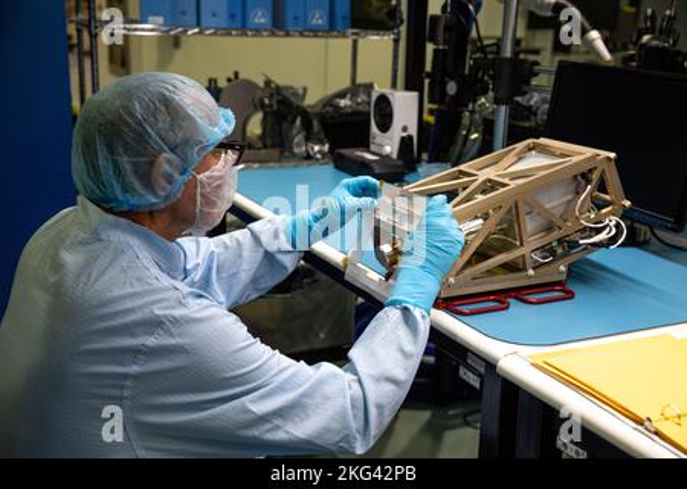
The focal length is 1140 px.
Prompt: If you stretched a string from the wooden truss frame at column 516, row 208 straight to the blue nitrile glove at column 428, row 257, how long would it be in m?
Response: About 0.22 metres.

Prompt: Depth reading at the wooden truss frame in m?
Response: About 1.96 metres.

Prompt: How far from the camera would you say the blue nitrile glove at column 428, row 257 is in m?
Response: About 1.83 metres.

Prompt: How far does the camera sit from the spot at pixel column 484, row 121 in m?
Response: About 2.80 metres.

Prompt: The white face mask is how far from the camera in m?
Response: About 1.80 metres.

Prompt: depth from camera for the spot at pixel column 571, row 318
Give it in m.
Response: About 1.91 metres.

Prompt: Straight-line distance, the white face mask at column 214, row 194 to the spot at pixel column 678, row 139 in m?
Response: About 0.88 metres.

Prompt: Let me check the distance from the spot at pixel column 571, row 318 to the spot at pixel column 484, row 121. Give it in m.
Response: About 0.98 metres.

